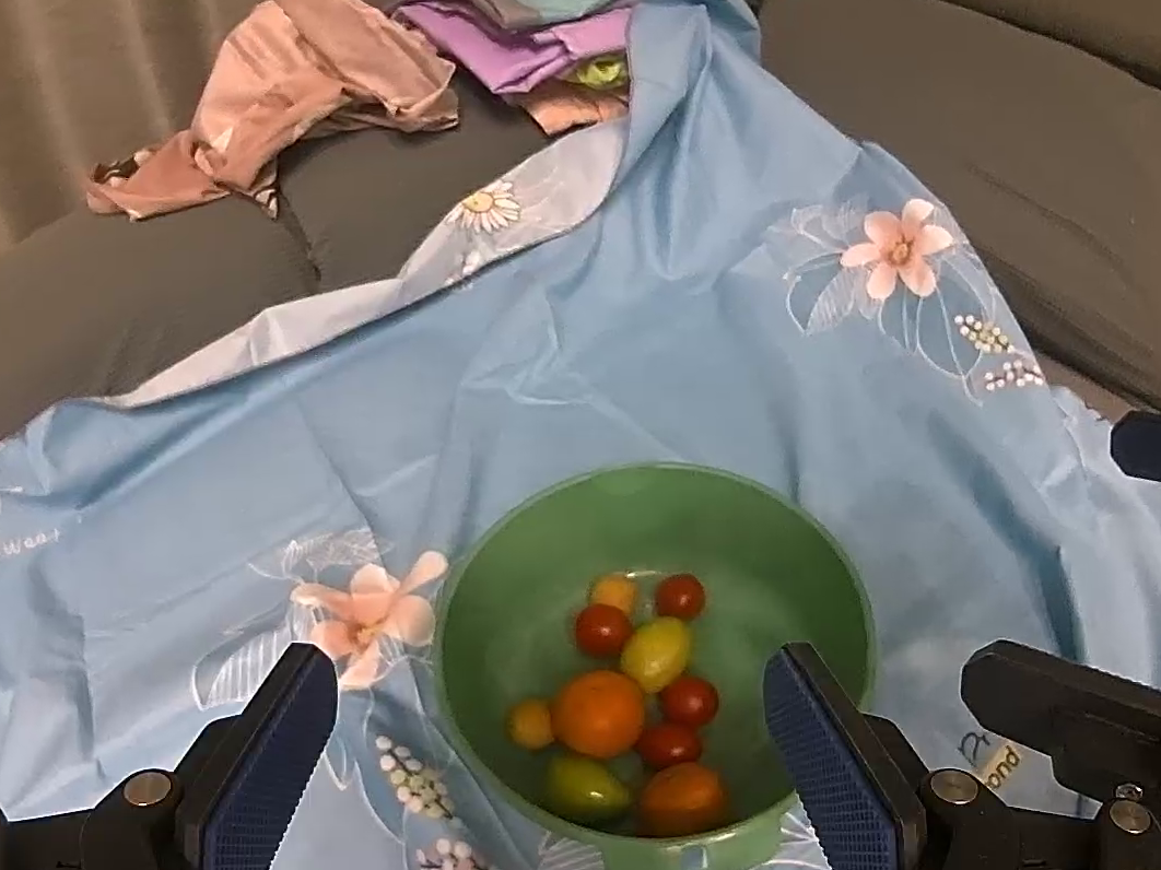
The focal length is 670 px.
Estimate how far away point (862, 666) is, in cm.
26.8
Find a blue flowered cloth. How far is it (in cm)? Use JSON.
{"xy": [719, 282], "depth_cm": 62.0}
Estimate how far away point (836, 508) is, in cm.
42.6
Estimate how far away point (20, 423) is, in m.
0.440
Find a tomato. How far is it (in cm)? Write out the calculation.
Location: (598, 712)
Edge pixels: (551, 713), (645, 713)
Apparent size = 645 - 551 = 94 px
Physical size ≈ 4.6 cm
Distance = focal length × physical size / apparent size = 670 × 4.6 / 94 = 32.8 cm
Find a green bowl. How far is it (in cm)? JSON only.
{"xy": [780, 583], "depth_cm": 35.6}
